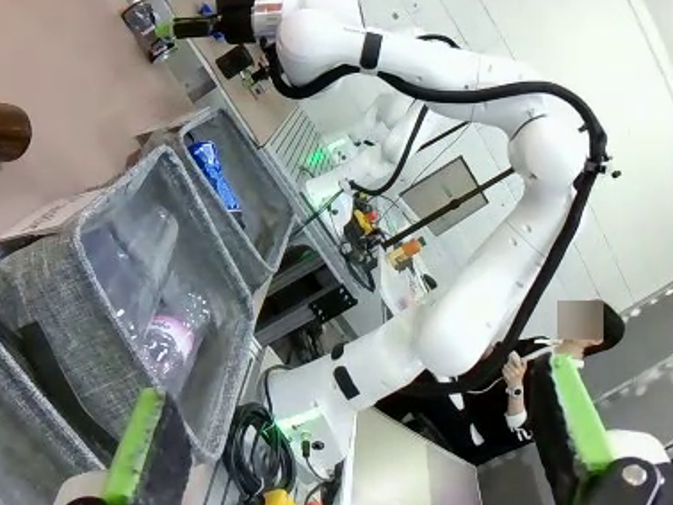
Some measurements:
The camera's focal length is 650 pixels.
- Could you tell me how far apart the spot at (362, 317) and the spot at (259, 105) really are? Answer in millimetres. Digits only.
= 798
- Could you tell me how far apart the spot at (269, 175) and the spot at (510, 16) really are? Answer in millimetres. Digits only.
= 2353
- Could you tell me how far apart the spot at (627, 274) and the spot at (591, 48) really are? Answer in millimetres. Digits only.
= 1273
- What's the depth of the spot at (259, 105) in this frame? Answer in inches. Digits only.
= 81.6
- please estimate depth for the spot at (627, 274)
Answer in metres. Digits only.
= 3.382
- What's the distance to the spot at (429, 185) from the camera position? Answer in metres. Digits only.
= 2.440
